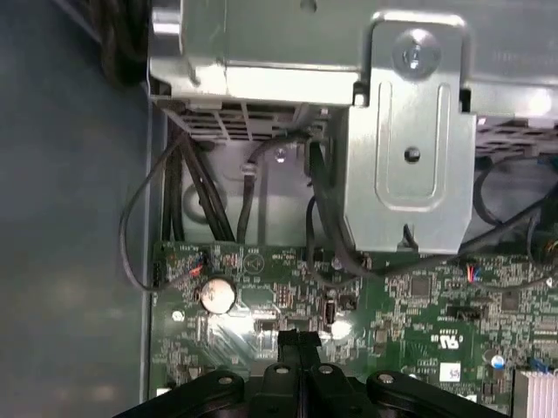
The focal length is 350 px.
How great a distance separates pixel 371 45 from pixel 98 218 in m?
0.128

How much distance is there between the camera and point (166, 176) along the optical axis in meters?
0.220

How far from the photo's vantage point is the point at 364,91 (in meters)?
0.129

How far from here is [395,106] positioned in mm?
126

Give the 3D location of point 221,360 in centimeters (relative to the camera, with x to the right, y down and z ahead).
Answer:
(-3.5, 9.0, 21.0)

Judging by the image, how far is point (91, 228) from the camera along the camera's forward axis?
13.7 cm

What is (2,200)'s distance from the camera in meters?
0.090

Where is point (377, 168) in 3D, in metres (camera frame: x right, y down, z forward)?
(0.036, -0.016, 0.126)

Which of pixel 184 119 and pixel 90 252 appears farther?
pixel 184 119

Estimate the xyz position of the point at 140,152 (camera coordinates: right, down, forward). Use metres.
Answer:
(-0.075, -0.033, 0.187)

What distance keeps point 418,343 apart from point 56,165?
21.4cm

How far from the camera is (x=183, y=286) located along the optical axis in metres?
0.209

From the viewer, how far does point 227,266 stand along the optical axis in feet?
0.686

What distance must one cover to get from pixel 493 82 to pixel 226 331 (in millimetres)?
185

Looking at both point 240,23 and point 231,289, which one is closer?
point 240,23

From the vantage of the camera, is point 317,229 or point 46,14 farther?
point 317,229

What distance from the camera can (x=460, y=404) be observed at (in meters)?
0.093

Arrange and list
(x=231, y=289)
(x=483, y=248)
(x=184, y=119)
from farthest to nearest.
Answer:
(x=483, y=248) → (x=231, y=289) → (x=184, y=119)

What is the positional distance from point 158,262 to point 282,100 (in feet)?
0.403

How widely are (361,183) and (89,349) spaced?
0.127 meters

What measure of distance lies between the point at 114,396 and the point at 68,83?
144mm

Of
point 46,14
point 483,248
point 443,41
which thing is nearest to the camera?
point 46,14

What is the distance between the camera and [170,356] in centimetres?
20.9
